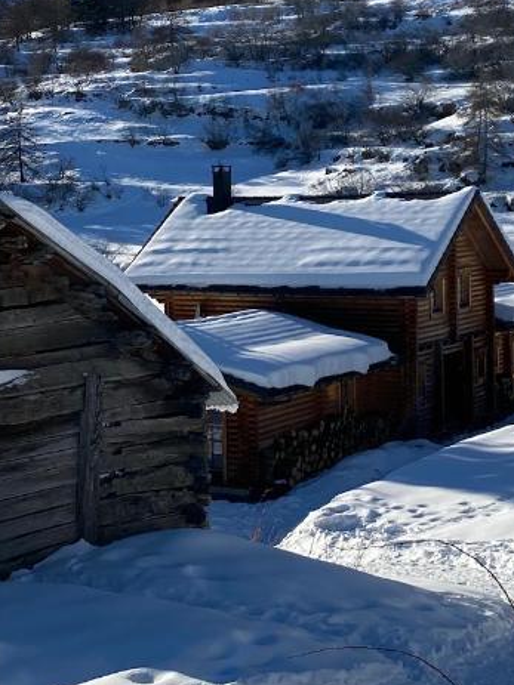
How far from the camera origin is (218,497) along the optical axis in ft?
71.0

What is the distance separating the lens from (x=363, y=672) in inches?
301

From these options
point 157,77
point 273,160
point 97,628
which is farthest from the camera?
point 157,77

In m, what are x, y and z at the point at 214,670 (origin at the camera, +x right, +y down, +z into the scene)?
(-0.27, 2.10, 7.40)

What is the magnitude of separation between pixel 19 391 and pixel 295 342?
42.3 feet

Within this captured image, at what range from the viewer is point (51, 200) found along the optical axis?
55912 millimetres

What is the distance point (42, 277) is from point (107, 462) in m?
1.92

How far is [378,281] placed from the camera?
24.7 meters

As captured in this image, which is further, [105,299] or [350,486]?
[350,486]

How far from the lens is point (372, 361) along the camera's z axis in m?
23.4

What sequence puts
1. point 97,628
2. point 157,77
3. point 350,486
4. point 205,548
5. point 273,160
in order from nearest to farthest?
point 97,628, point 205,548, point 350,486, point 273,160, point 157,77

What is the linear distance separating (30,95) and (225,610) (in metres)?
65.7

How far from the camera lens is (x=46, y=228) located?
9.98 meters

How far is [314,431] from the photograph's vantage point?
22740 mm

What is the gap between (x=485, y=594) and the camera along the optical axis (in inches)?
411

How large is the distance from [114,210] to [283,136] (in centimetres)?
1488

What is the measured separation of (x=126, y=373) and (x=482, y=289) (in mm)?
18857

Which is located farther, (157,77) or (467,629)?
(157,77)

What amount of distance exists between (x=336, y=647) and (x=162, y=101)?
212 feet

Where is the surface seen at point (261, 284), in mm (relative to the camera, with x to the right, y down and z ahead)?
(101, -1309, 25703)

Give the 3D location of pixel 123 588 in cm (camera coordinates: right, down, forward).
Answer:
(-112, 206, 969)

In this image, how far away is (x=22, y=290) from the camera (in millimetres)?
10273

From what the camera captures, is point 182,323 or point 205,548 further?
point 182,323
